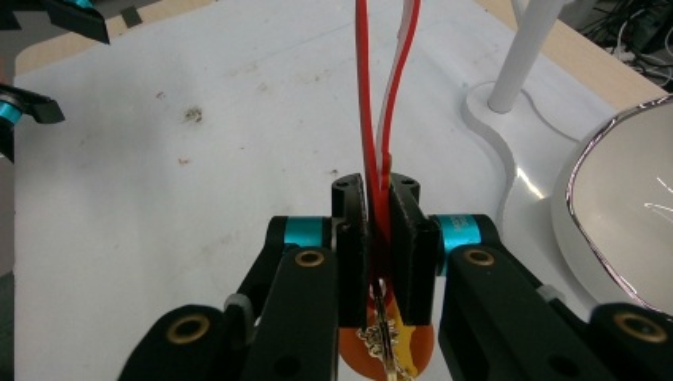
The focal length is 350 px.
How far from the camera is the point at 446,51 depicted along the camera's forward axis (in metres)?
0.351

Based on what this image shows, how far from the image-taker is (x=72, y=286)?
25.6 centimetres

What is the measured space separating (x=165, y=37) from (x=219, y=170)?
0.218 m

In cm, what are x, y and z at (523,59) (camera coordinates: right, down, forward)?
(13.5, -9.4, 24.8)

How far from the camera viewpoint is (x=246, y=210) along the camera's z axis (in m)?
0.276

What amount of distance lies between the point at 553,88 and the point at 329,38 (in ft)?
0.747

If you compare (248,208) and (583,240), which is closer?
(583,240)

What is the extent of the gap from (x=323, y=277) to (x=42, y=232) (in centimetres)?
32.5

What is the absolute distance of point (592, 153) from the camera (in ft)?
0.630

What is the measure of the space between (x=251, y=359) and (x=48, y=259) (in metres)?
0.310

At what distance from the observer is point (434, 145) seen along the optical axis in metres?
0.293

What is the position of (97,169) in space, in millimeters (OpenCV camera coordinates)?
(-217, -19, 311)

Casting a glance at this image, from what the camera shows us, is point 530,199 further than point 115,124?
No

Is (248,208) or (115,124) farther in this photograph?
(115,124)

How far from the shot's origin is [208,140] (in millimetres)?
318

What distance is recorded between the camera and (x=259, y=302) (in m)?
0.074

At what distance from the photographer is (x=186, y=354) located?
0.050m
